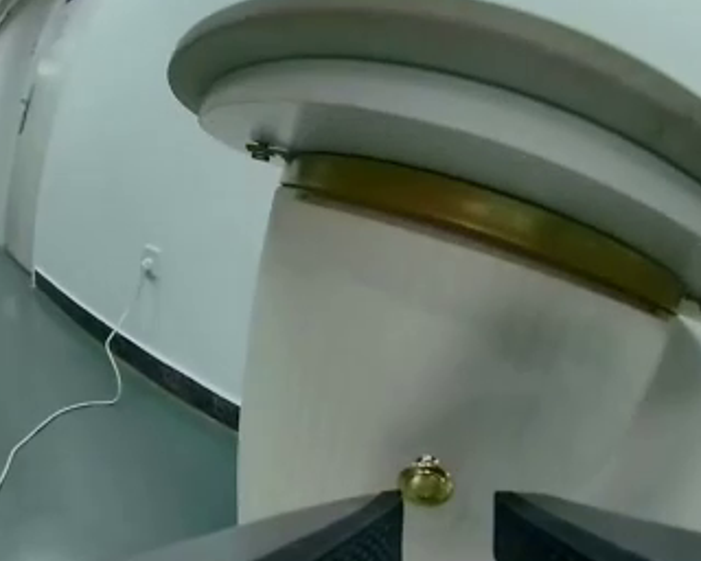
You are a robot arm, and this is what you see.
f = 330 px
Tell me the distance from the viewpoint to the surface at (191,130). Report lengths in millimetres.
around 1071mm
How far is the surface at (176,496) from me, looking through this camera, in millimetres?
around 765mm
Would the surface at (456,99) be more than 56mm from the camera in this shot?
yep
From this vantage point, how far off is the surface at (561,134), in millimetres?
around 72mm
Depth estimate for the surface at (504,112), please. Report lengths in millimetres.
around 76mm
